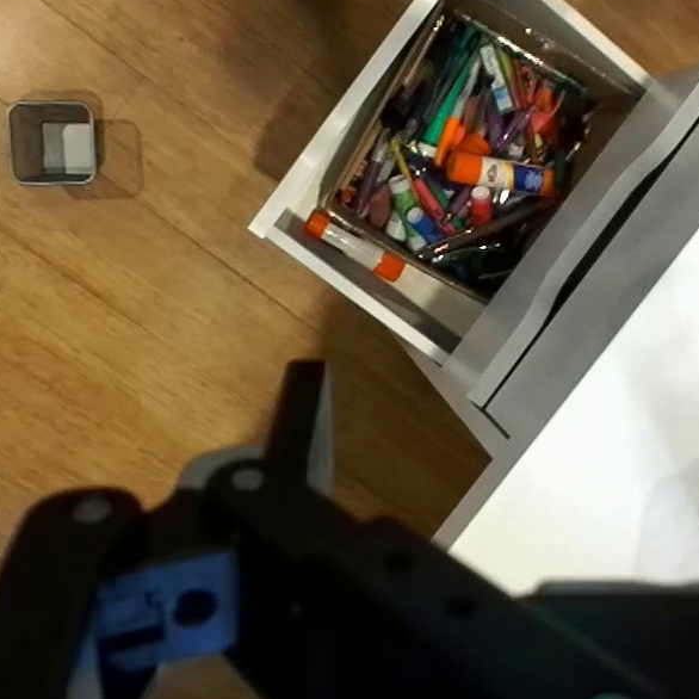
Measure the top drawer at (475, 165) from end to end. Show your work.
True size ≈ 31.1 cm
Endpoints: (369, 311), (583, 19)
Size in the image = √((583 − 369)² + (311 − 19)²) = 362 px
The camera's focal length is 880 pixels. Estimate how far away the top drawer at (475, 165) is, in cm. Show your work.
Depth = focal length × true size / size in the image = 880 × 31.1 / 362 = 75.6 cm
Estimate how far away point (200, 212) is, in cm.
117.7
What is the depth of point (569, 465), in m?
0.527
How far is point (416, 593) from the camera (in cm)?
8.9
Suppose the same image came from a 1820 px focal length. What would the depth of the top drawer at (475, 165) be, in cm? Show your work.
Depth = focal length × true size / size in the image = 1820 × 31.1 / 362 = 156.4 cm
